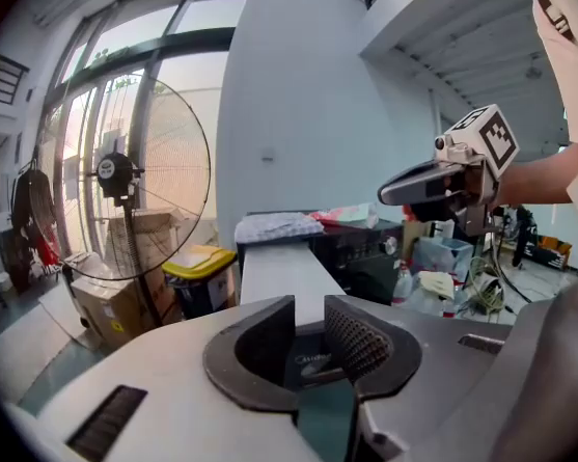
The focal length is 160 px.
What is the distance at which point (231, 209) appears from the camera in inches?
43.50

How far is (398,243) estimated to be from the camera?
0.516 m

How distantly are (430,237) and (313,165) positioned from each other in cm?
156.5

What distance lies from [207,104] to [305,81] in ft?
3.052

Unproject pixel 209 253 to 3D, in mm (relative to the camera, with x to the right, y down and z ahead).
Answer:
(-542, 159, 1021)

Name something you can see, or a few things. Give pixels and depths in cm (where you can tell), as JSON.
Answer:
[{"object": "drawer", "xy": [282, 271], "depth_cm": 32.7}, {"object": "fan", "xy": [141, 178]}]

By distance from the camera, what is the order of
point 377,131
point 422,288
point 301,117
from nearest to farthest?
point 422,288 → point 301,117 → point 377,131

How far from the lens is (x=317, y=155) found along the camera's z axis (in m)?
1.110

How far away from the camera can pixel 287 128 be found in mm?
1022

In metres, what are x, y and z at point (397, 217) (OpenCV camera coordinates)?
(1.123, -0.127, 1.396)

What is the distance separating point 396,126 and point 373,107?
329 mm

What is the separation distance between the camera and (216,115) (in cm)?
118.4

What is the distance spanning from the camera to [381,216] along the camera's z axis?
1.347 metres

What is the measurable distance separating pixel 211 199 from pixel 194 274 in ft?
2.597

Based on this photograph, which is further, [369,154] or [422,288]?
[369,154]

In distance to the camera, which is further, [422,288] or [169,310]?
[169,310]

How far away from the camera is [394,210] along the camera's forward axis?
53.71 inches

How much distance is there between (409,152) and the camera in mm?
1236
